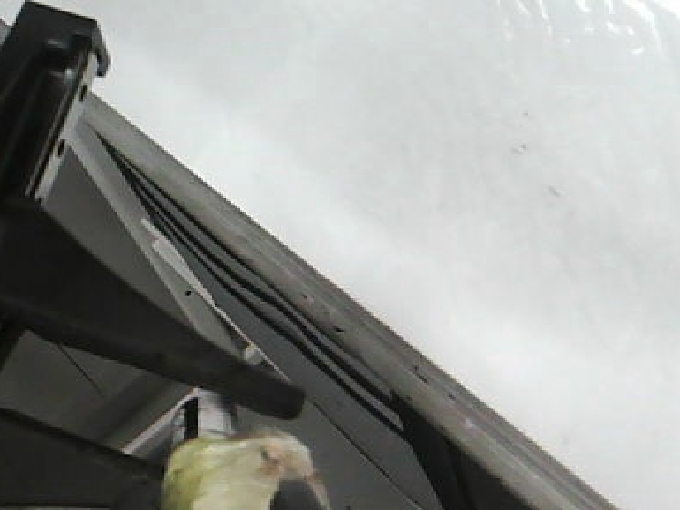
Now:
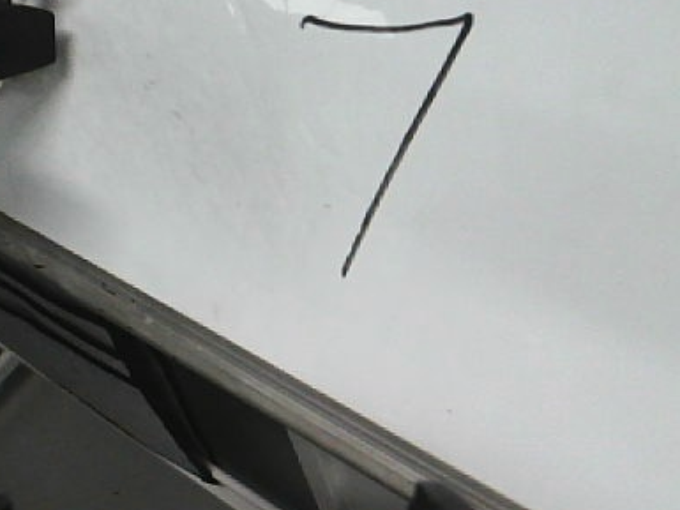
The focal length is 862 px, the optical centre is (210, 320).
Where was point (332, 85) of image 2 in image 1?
out of view
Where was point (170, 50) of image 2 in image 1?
[559, 110]
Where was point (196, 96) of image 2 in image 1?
[587, 172]
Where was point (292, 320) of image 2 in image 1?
out of view
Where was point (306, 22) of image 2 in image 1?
out of view
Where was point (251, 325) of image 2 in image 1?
[615, 470]
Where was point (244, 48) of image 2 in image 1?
[674, 122]
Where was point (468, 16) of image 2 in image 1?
out of view
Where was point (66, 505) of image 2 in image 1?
out of view
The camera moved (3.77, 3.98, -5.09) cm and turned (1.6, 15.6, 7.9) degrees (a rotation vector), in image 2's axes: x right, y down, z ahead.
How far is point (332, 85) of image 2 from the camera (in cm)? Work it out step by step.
Match in image 1: out of view, so can't triangulate
Estimated depth: about 29.6 cm
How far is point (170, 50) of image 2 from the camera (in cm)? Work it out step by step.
Match in image 1: (559, 110)
Lens distortion: small
With the camera's turn undone = (559, 110) rotated by (-1.6, -15.6, -7.9) degrees = (279, 121)
Disparity in x = 279 - 170 = 109 px
Pixels from centre = 279 - 210 = 69 px
Depth = (focal length * move right - pixels from centre * move ahead) / disparity = (862 * 3.77 - 69 * (-5.09)) / 109 = (3249.74 - (-351.21)) / 109 = 3600.95 / 109 = 33.0 cm
